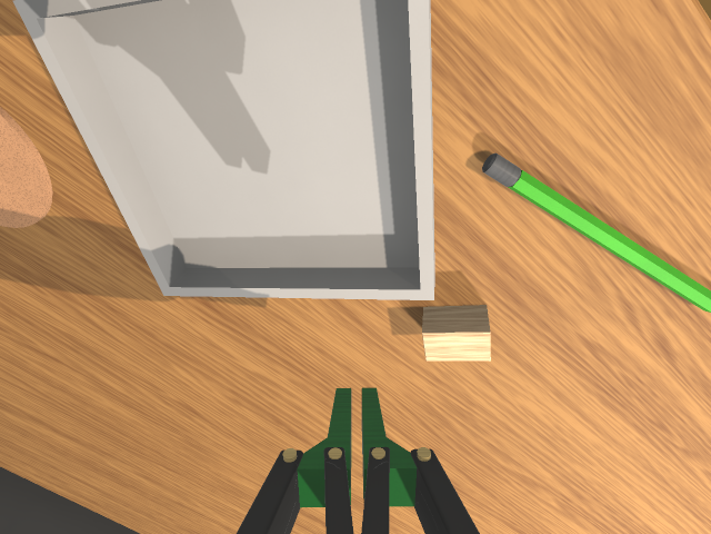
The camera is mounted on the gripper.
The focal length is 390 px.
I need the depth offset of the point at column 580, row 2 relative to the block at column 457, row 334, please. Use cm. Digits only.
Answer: -7.1
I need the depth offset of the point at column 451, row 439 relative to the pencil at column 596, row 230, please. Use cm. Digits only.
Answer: 12.7
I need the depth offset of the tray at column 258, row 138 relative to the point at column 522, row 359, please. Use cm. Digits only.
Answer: -5.6
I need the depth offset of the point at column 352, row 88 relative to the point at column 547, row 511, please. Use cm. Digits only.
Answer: -17.3
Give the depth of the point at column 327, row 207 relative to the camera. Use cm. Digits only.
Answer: 20.3
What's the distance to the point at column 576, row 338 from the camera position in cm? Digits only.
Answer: 22.7
